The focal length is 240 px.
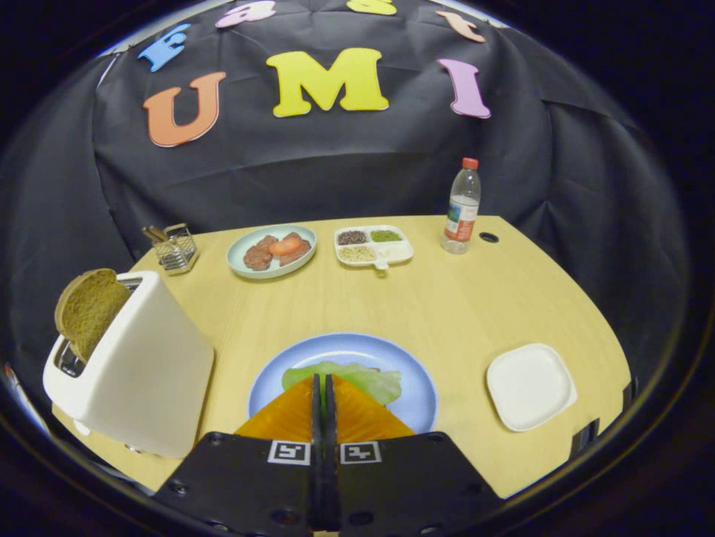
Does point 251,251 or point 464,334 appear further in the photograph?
point 251,251

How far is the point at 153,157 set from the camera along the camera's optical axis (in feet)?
1.64

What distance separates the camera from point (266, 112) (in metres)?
0.54

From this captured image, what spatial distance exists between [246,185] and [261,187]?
2.02 inches

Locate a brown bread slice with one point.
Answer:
[89,307]

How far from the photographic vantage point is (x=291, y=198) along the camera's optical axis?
718 millimetres

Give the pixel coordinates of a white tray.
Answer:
(530, 386)

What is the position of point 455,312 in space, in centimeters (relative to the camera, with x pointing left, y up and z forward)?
(-16.0, -8.0, 35.9)

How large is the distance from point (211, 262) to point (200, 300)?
146mm

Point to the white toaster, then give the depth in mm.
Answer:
(147, 380), 123 mm

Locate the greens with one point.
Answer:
(371,379)

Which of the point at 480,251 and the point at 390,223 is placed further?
the point at 390,223

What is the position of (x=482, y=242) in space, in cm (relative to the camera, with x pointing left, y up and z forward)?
(-32.7, 8.0, 56.1)

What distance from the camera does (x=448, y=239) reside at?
497 mm

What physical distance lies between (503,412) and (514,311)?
216 millimetres

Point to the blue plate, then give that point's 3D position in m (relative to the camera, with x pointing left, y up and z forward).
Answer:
(419, 388), at (-0.073, -0.152, 0.231)

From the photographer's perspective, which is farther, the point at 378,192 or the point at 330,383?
the point at 378,192

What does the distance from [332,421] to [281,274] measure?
0.38 metres

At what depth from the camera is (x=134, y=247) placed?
2.144ft

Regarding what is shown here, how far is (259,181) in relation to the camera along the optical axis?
667 mm

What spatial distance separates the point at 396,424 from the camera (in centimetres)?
8.2

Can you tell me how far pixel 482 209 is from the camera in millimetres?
820
